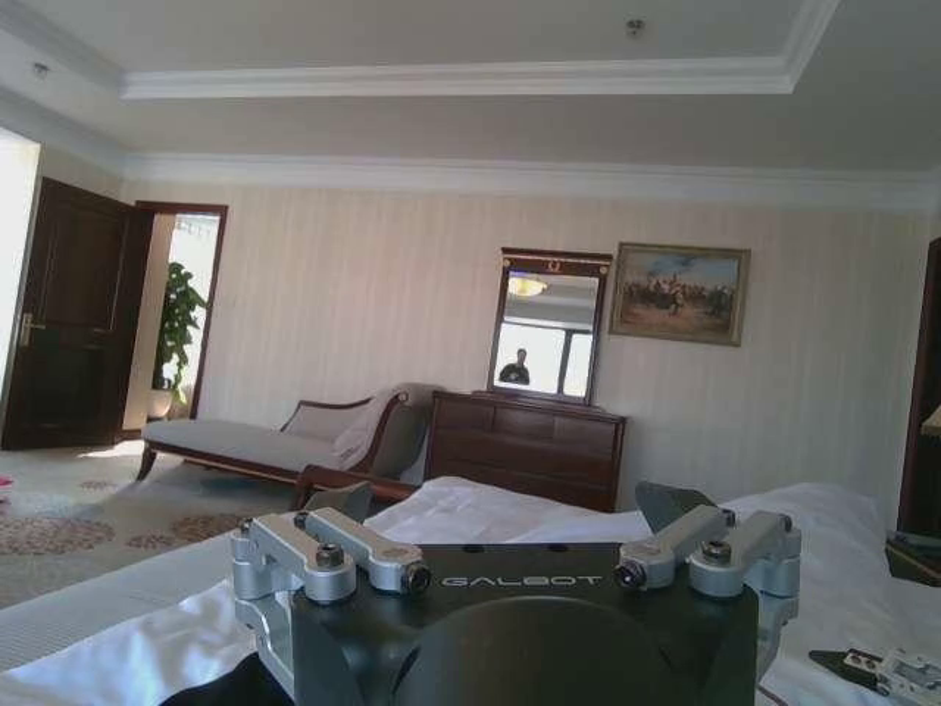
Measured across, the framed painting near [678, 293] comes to 78.8 cm.
